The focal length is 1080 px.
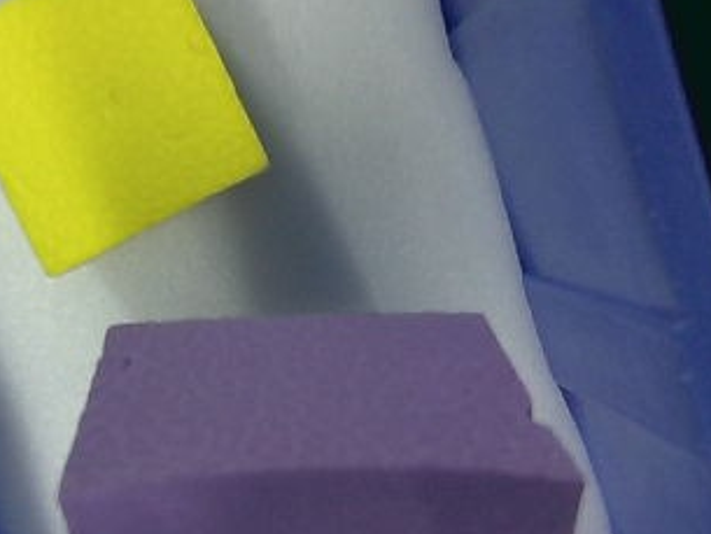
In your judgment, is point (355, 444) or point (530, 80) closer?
point (355, 444)

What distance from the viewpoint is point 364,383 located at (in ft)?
0.429

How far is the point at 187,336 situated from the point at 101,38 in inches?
4.74

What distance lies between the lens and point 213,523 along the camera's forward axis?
0.116m

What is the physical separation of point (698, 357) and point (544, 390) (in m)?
0.112

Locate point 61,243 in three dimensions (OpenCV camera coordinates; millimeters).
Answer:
(-68, -5, 243)

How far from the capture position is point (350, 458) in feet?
0.383

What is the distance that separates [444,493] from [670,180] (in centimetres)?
11.0

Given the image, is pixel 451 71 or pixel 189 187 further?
pixel 451 71

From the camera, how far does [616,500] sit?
307mm

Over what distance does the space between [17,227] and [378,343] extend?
7.58 inches

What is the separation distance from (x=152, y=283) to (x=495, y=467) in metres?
0.205

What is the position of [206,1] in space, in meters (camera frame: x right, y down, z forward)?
(-0.042, -0.075, 0.300)

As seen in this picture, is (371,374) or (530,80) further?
(530,80)

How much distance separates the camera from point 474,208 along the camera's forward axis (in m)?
0.314

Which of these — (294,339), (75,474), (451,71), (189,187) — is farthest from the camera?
(451,71)

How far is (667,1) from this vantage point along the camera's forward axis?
0.921 feet

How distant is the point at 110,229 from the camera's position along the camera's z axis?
244mm

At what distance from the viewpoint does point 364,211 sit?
1.021ft

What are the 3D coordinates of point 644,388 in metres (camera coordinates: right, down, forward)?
(0.062, 0.026, 0.245)

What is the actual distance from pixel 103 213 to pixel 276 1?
93 mm

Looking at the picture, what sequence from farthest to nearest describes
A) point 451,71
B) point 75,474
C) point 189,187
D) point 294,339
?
1. point 451,71
2. point 189,187
3. point 294,339
4. point 75,474

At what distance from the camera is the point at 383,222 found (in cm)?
31.2
